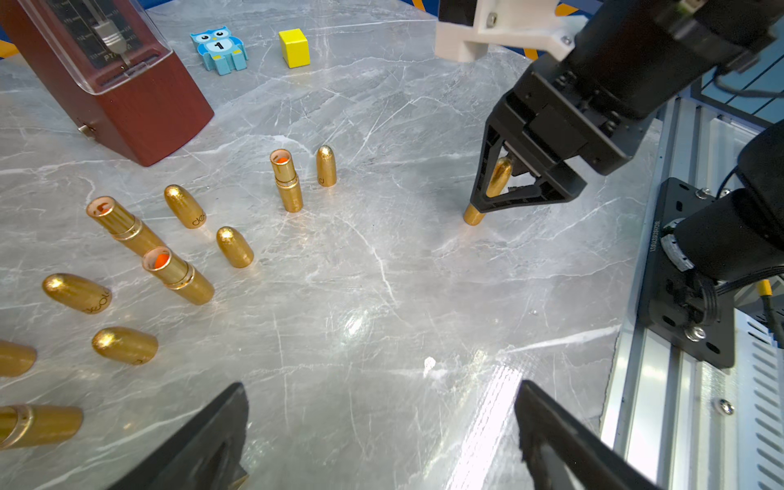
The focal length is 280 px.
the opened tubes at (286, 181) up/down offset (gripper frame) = 1.0 in up.
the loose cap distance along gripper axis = 7.9 in.
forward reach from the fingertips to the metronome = 7.5 in.
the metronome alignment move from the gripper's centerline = 8.8 in to the left, 3.8 in up.
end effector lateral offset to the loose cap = 2.1 in to the left.
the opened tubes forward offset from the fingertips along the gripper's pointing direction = 6.4 in.
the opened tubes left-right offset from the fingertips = 3.2 in to the left.
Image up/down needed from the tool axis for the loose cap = Up.
